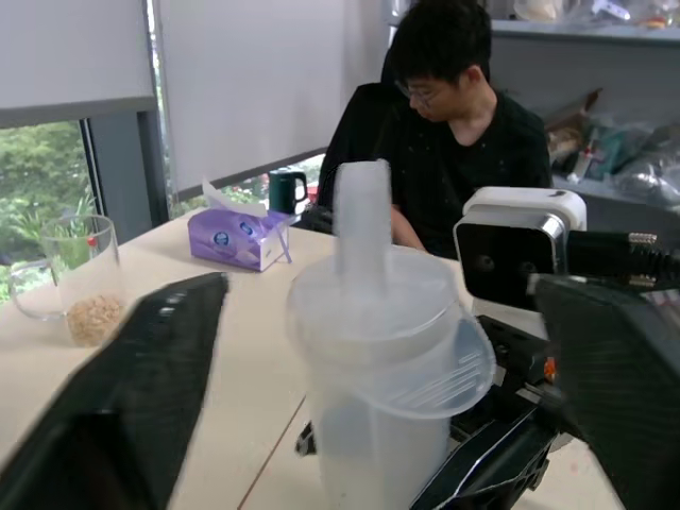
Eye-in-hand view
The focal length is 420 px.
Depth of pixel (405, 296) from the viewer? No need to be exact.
0.10 meters
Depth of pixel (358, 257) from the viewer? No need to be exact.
0.11 meters
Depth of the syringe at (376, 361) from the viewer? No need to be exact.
0.10 meters
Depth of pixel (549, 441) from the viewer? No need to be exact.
0.13 meters
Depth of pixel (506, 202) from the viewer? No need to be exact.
0.17 meters
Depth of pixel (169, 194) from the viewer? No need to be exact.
1.03 meters
